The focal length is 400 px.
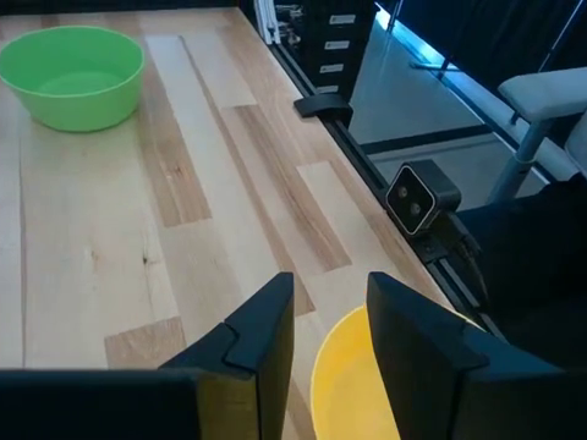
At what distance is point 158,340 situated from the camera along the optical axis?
0.24 meters

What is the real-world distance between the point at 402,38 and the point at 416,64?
32.3 centimetres

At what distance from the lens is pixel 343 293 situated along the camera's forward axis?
283 mm

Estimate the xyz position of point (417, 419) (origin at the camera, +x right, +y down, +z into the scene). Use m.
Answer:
(0.023, 0.038, 0.074)

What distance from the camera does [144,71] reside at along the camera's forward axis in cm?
43.0

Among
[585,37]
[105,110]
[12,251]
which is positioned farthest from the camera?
[585,37]

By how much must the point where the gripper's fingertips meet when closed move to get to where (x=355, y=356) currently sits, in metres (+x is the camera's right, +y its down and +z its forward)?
(0.027, 0.064, 0.134)

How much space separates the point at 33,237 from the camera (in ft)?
0.92

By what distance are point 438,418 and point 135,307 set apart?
23.0 cm

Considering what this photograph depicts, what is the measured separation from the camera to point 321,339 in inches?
10.21

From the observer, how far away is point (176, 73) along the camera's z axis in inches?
17.11

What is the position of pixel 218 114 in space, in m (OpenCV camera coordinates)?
(-0.075, -0.106, 0.398)

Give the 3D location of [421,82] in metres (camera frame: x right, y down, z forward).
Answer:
(0.714, -0.767, 2.204)

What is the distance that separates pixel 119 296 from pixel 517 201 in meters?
0.71

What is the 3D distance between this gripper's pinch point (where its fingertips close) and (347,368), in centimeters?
15.2

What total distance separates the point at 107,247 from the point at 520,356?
0.911 ft

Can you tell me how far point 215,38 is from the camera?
0.50 meters

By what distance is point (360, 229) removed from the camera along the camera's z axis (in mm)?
325

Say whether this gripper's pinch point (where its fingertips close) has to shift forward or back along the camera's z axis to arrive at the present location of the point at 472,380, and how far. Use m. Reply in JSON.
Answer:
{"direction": "back", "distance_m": 0.054}

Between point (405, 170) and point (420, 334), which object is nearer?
point (420, 334)

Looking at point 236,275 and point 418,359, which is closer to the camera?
point 418,359

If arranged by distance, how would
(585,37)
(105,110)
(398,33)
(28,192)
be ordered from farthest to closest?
(398,33) → (585,37) → (105,110) → (28,192)

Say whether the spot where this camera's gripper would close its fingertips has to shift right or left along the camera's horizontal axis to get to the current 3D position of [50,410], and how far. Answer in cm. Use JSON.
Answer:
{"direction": "left", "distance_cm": 3.3}

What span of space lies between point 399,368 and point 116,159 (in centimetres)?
32.0

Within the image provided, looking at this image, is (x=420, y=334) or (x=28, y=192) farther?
(x=28, y=192)

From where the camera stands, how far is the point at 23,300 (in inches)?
9.83

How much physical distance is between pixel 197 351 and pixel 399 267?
26.1 centimetres
